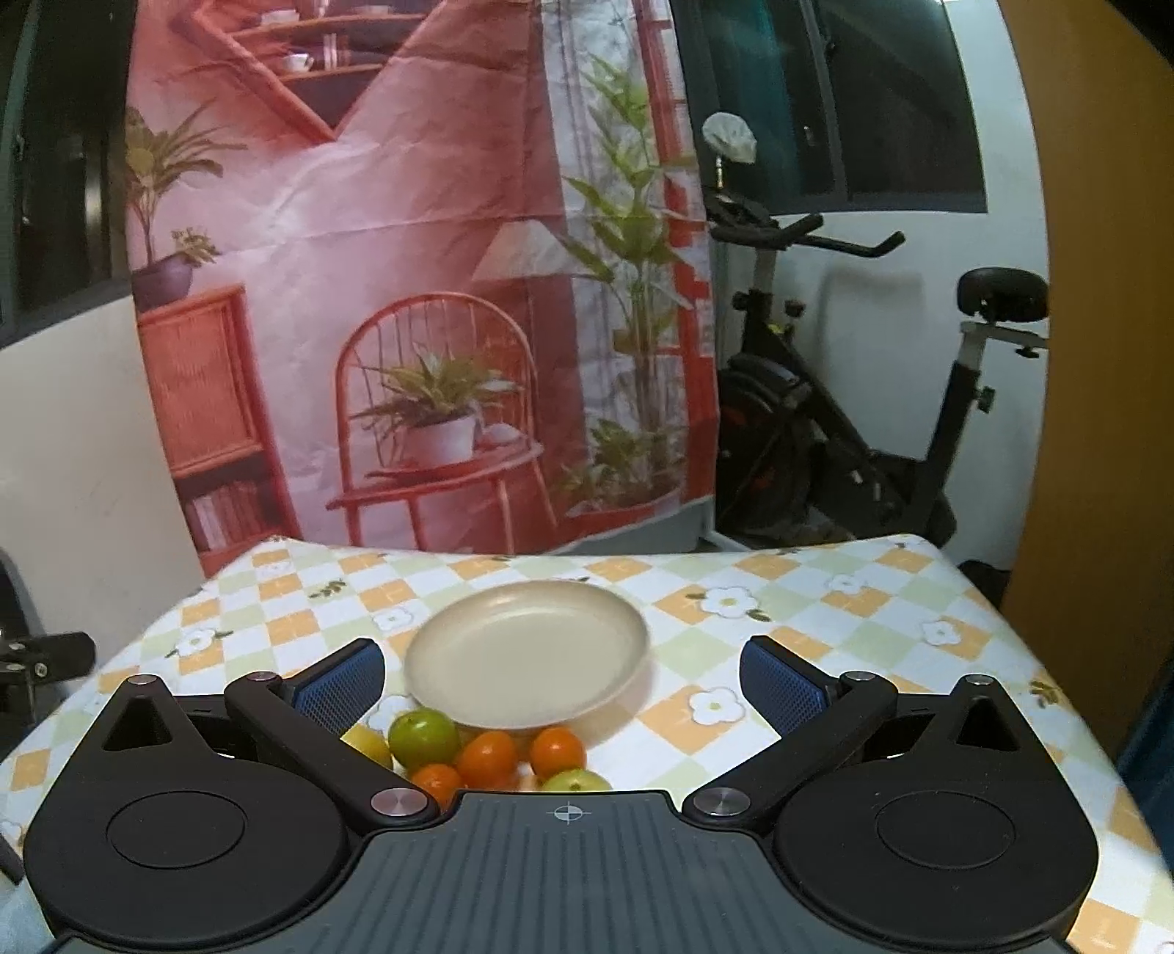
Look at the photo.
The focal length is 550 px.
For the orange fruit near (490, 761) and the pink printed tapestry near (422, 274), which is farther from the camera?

pink printed tapestry

